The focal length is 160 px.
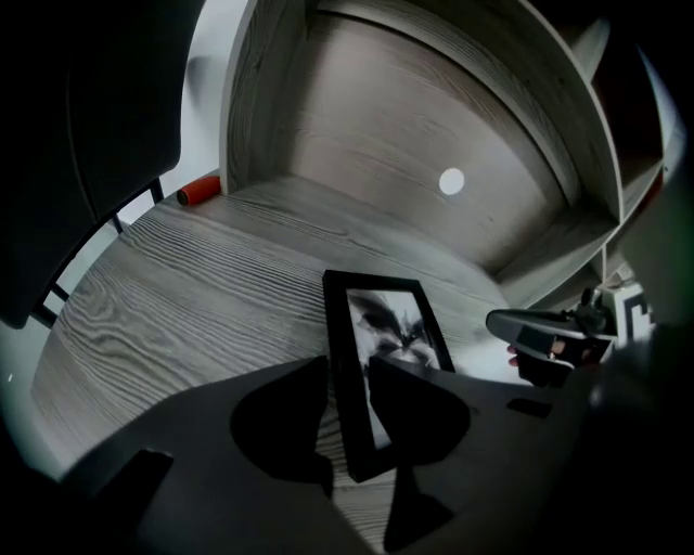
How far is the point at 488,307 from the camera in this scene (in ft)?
0.825

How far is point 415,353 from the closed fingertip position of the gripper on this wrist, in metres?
0.058

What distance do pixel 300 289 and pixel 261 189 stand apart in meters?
0.173

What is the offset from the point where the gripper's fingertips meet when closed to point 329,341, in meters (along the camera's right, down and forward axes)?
(-0.021, -0.004, 0.010)

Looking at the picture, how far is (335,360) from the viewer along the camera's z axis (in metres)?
0.106

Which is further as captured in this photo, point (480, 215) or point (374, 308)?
point (480, 215)

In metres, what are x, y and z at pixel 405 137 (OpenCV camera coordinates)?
(0.090, -0.218, 0.200)

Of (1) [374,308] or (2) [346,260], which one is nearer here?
(1) [374,308]

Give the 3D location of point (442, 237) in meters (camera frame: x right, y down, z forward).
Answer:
(0.211, -0.087, 0.324)

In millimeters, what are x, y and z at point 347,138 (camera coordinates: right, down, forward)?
(1, -220, 213)

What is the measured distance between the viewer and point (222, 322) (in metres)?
0.094

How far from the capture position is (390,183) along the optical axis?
10.23 inches

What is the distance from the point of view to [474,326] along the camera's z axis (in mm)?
197

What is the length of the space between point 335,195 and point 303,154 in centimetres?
9.3

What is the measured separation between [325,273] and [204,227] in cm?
13.3

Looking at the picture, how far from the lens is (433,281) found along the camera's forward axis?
0.721ft

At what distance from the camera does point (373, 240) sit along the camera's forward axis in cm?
22.1

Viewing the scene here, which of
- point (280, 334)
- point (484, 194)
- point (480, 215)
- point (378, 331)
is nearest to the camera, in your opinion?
point (280, 334)

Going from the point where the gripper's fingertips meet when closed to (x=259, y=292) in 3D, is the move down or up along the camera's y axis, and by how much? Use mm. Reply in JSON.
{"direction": "up", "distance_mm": 42}

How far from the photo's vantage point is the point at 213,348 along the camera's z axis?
3.25 inches

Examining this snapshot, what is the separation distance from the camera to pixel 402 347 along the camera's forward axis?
4.95 inches

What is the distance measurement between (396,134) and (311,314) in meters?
0.280

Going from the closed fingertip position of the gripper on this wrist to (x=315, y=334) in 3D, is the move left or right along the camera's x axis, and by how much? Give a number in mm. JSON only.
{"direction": "left", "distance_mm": 31}

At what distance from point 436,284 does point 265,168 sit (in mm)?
326

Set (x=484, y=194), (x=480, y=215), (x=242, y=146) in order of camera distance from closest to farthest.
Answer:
(x=242, y=146)
(x=484, y=194)
(x=480, y=215)

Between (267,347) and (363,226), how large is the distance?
20.0cm
